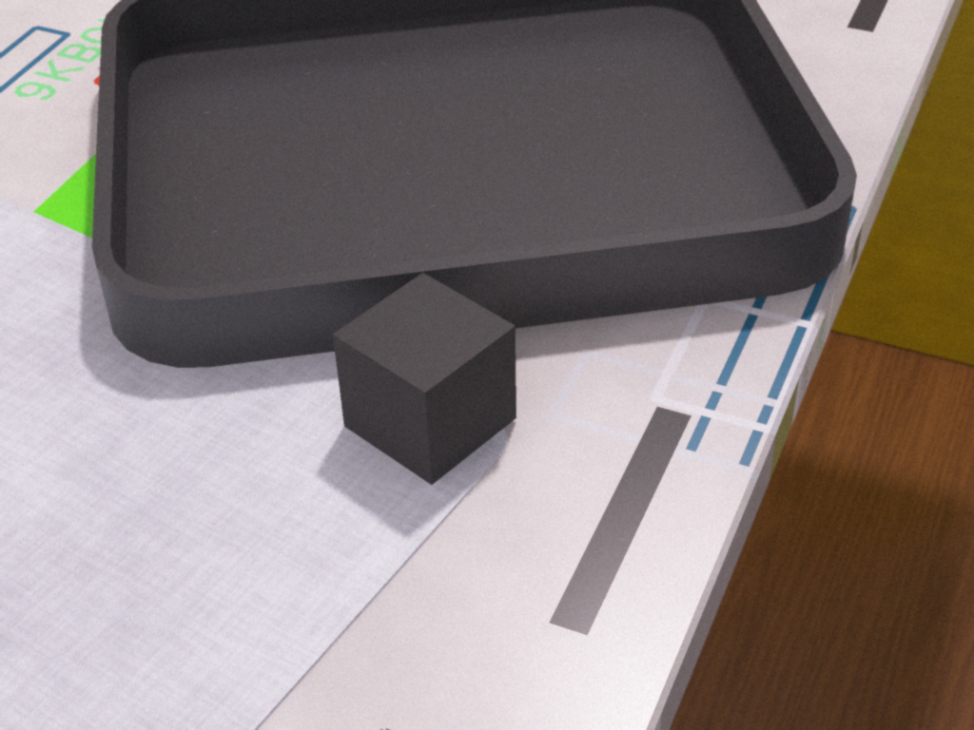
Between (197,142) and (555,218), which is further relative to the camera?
(197,142)

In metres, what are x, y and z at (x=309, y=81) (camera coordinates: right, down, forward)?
(-0.081, -0.130, 0.695)

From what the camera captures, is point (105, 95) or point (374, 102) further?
point (374, 102)

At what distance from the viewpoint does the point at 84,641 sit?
18.34 inches

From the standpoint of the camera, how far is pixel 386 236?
607 mm

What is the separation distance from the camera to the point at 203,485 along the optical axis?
0.513 m

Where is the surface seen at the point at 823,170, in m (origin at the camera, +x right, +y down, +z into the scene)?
(0.133, -0.077, 0.603)

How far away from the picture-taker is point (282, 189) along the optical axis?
63.3 cm

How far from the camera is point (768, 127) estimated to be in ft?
2.158

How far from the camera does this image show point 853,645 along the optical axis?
4.695 feet

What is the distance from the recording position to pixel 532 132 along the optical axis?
65.9cm

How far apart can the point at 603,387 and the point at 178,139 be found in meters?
0.236

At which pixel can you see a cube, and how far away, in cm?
(427, 376), 48.7 cm

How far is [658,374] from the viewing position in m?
0.550

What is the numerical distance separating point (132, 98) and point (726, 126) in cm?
26.6

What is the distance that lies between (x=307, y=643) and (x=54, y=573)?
0.089 m

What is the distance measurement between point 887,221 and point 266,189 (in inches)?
44.54
